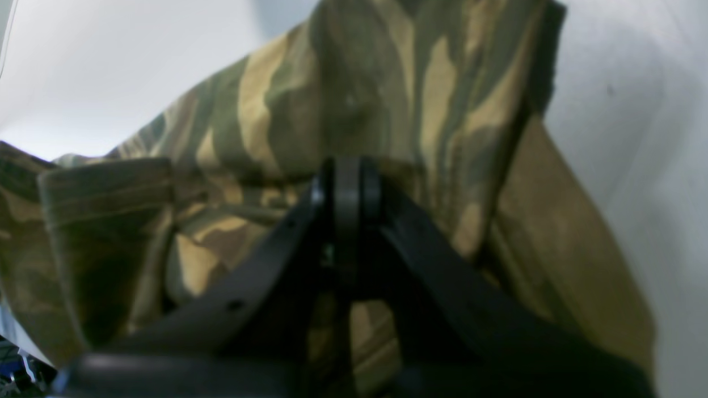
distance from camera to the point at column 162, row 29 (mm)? 212 mm.
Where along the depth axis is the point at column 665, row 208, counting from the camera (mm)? 81 mm.
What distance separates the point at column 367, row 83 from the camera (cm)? 12.1 cm.
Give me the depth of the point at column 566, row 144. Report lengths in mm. 90 mm.
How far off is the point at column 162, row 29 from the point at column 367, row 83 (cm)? 18.0 cm.
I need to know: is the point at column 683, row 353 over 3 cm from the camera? Yes.
